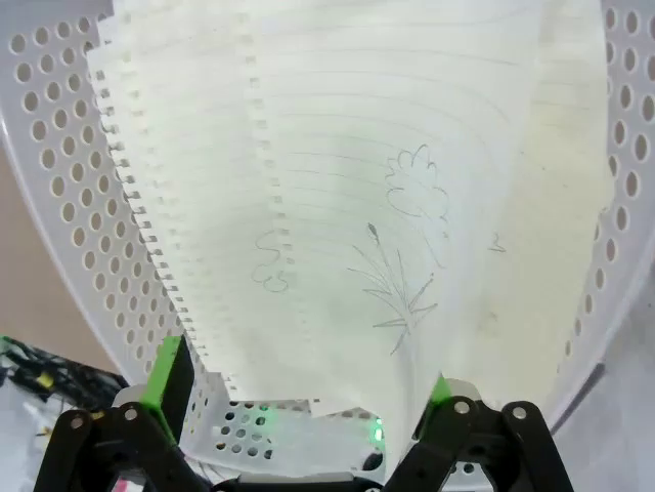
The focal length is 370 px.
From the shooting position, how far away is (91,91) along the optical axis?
12.4 centimetres

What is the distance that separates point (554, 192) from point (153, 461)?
0.465 ft

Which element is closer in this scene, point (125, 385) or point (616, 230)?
point (616, 230)

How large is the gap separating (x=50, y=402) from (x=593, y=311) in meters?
1.122

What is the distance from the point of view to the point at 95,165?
13.5cm

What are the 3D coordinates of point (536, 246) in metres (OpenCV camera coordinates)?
(0.076, -0.003, 0.120)

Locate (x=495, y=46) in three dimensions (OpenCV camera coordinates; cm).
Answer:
(5.0, -6.2, 9.1)

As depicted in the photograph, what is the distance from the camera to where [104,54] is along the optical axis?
118mm

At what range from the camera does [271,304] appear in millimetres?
186

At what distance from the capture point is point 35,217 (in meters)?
0.110

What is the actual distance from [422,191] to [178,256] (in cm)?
12.0

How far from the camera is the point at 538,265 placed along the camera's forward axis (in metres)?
0.123

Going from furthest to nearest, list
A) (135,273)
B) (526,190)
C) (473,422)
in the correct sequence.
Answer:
(135,273) > (526,190) > (473,422)

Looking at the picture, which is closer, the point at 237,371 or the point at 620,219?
the point at 620,219

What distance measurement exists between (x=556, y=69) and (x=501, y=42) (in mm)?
19

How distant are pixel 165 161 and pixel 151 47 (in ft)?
0.158

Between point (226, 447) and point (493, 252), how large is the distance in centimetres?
20.4

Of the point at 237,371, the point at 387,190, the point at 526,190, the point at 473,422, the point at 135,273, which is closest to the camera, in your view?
the point at 473,422

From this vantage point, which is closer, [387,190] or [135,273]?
[387,190]

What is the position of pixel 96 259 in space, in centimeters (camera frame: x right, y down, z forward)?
(-10.2, 0.2, 14.2)

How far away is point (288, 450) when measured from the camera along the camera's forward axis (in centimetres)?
22.0

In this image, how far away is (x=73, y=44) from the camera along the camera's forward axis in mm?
107

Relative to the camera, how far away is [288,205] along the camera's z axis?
0.150 metres
